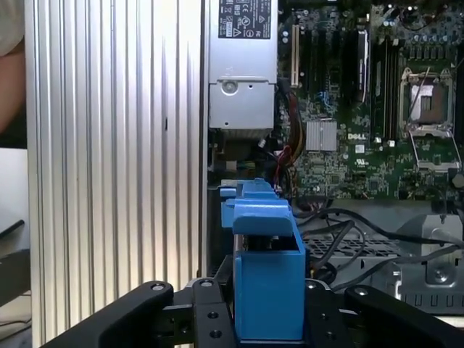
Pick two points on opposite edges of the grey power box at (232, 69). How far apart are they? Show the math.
Actual span ≈ 6.5 cm
Opposite edges: (209, 69), (276, 69)
Apparent span = 276 - 209 = 67 px
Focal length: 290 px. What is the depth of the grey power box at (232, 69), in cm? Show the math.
Depth = focal length * actual span / apparent span = 290 * 6.5 / 67 = 28.1 cm
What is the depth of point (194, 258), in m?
0.444
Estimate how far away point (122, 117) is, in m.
0.438
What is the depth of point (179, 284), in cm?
44.8
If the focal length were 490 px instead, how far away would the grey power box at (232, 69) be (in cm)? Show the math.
Depth = focal length * actual span / apparent span = 490 * 6.5 / 67 = 47.5 cm
